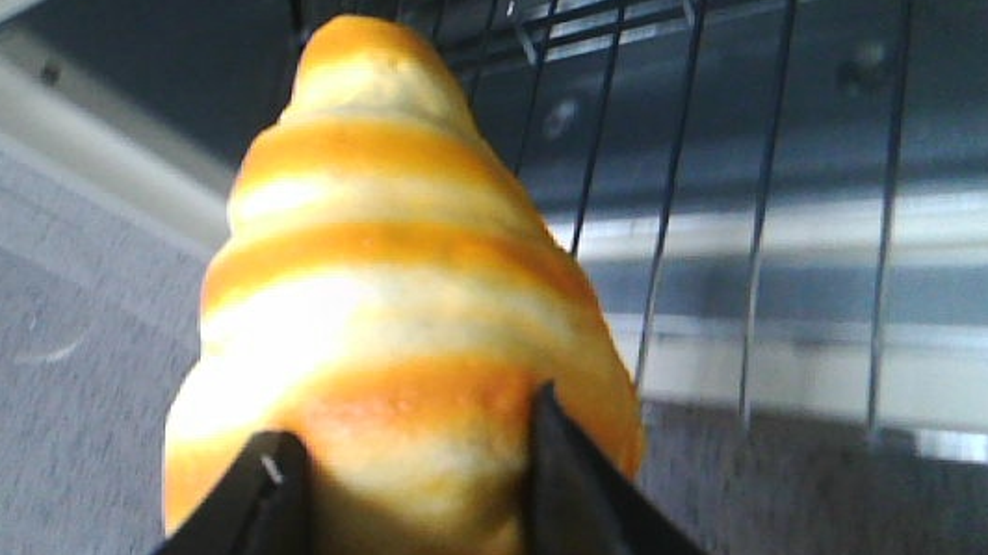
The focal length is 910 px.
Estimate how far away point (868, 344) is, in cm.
20.4
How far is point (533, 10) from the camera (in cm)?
33.7
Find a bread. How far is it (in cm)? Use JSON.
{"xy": [392, 299], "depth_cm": 10.5}
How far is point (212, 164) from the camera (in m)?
0.311
